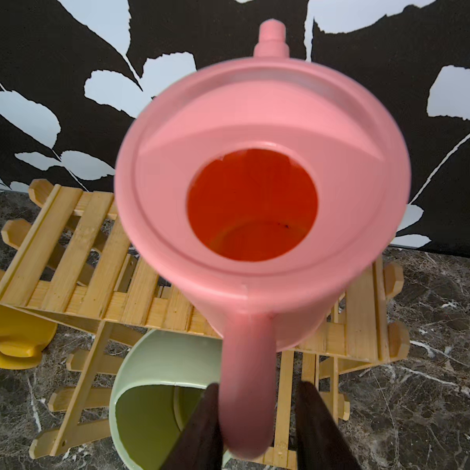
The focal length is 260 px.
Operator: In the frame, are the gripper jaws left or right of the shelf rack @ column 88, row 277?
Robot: right
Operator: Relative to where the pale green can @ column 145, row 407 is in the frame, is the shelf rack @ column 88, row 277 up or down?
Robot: up
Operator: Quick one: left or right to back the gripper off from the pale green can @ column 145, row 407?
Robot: right
